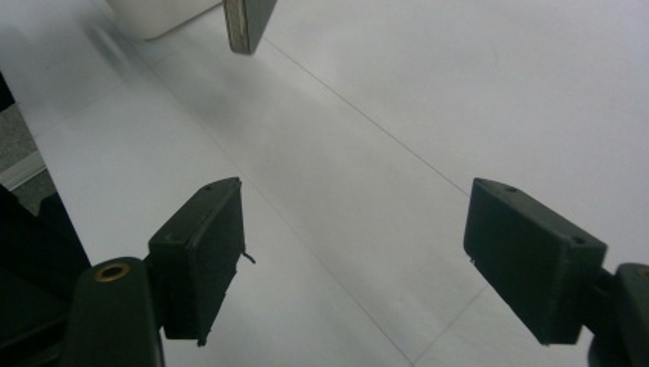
measured depth of the spot at pixel (112, 201) (cm): 23
sensor-to-spot at pixel (515, 138) distance (cm): 22
the spot at pixel (78, 26) camera distance (cm): 33
3D dist the spot at pixel (635, 146) to the spot at pixel (296, 349) (cm): 24
d_depth(the spot at pixel (92, 176), the spot at pixel (296, 349)) (cm): 7
